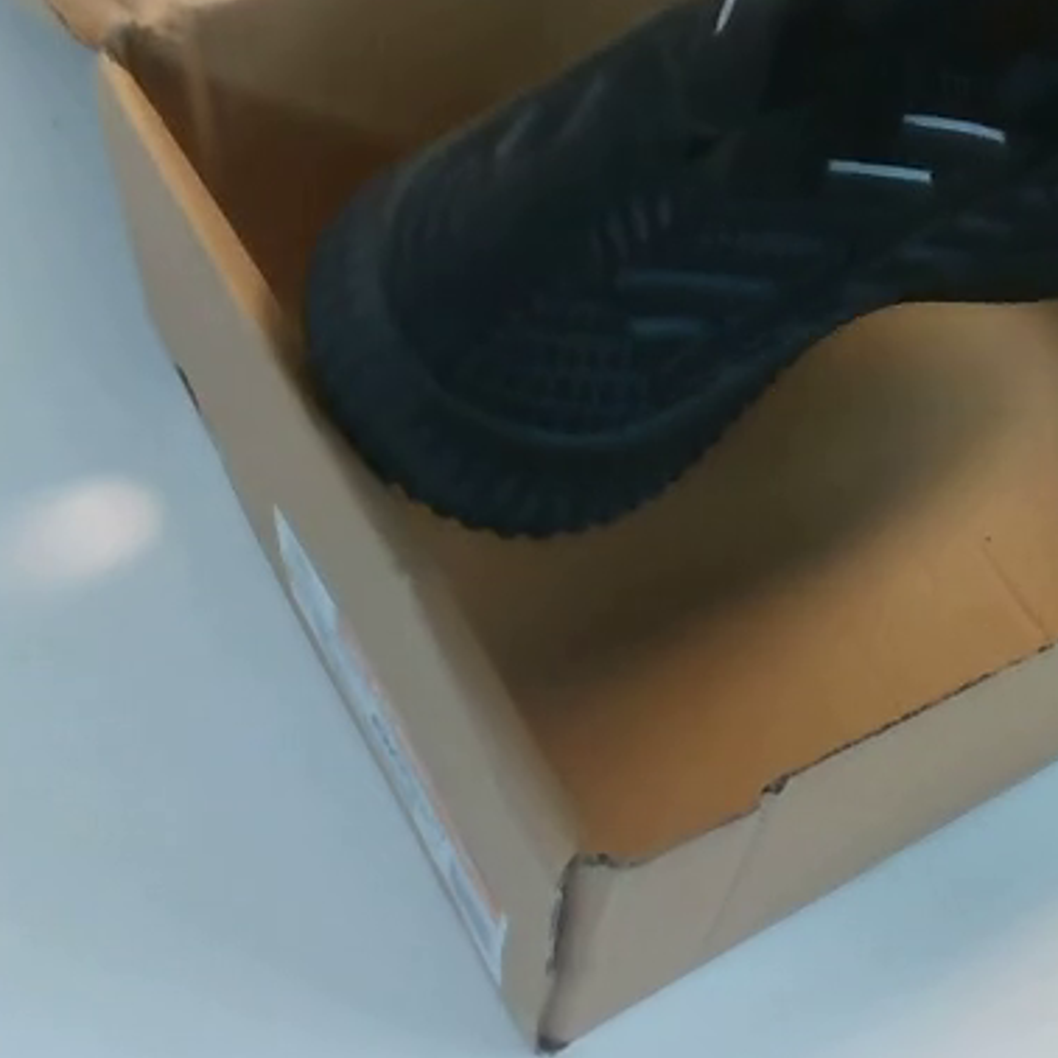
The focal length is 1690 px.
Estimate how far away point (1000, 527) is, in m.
0.47
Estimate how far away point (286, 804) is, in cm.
41.1
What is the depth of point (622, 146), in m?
0.32
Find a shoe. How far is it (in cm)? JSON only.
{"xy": [563, 295], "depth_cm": 31.6}
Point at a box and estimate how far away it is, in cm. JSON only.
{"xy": [664, 723], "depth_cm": 42.7}
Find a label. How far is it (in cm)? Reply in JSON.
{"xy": [482, 919], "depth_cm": 36.7}
